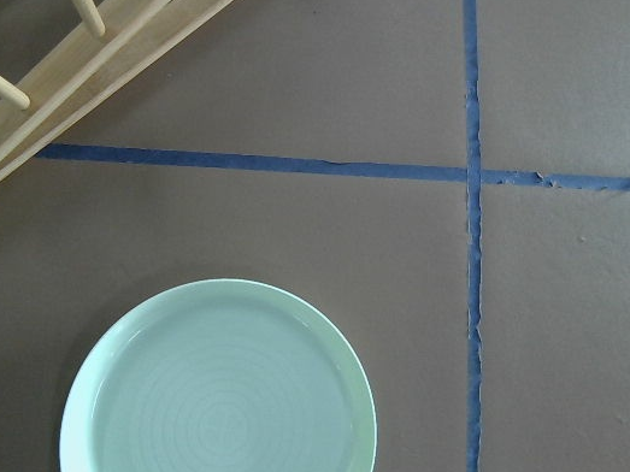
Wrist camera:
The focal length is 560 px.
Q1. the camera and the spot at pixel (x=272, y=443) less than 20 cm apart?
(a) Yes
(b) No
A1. b

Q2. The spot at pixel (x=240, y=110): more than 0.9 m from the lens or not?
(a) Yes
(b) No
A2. b

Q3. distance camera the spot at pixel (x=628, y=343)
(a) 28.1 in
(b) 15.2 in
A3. b

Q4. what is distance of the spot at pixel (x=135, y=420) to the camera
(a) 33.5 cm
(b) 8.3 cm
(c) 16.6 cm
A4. a

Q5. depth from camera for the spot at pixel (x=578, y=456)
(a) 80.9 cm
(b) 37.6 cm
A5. b

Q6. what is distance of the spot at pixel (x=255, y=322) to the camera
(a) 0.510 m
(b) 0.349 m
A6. b

